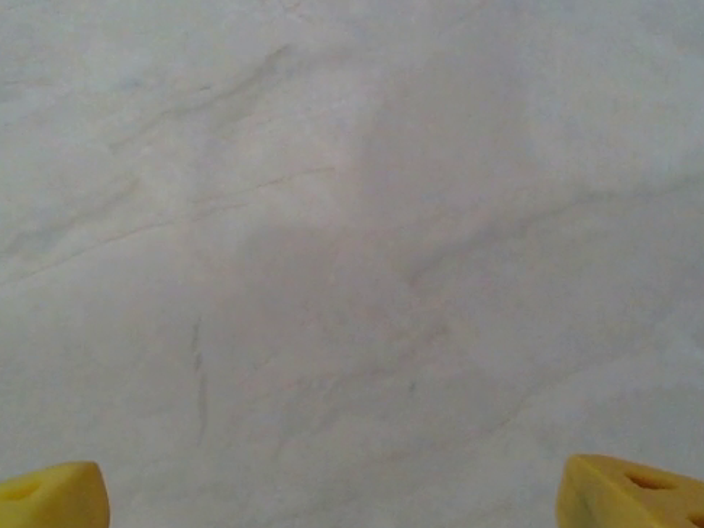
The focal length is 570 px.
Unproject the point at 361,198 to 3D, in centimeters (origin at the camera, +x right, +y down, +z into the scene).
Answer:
(0.4, -2.6, 23.1)

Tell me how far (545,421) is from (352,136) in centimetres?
13.5

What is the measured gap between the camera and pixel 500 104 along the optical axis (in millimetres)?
254

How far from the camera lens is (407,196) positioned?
0.764 ft

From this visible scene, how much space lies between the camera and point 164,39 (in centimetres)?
25.8

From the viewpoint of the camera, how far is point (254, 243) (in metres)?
0.221

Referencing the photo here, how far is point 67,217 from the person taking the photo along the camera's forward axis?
0.220m

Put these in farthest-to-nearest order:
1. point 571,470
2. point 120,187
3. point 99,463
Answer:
1. point 120,187
2. point 99,463
3. point 571,470

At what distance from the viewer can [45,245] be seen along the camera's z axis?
215 millimetres

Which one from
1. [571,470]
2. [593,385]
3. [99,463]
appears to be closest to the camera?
[571,470]

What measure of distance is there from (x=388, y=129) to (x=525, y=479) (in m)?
0.147

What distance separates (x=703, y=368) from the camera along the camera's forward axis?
0.693 ft

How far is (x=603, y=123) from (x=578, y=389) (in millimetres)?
119

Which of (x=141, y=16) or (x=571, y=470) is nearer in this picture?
(x=571, y=470)

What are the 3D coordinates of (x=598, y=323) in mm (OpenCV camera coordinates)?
(92, 22, 216)

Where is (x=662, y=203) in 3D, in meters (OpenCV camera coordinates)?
(0.127, -0.025, 0.238)

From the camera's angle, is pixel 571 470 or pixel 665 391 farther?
pixel 665 391

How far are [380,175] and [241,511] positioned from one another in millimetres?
138

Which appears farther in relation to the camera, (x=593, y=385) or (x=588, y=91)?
(x=588, y=91)

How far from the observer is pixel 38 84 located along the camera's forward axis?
245 mm

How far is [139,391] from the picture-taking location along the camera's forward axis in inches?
7.70

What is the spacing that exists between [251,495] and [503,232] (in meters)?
0.136

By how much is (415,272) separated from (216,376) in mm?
83
